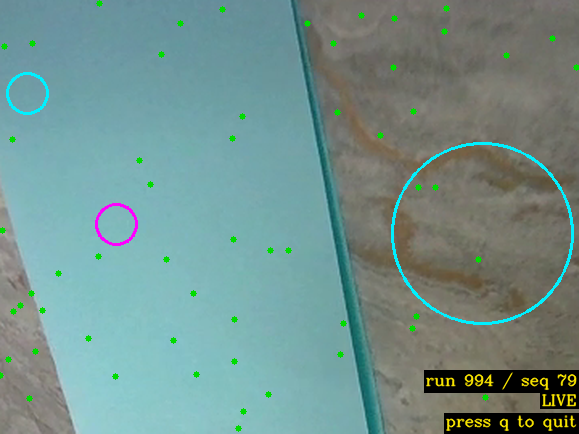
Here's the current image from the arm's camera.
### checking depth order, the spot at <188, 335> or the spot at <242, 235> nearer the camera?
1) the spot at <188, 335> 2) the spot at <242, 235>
2)

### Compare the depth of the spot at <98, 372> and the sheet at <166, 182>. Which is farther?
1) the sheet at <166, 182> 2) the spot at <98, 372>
2)

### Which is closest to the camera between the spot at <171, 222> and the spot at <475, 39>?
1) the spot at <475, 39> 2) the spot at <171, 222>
1)

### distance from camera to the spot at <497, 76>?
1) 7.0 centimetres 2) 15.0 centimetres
1)

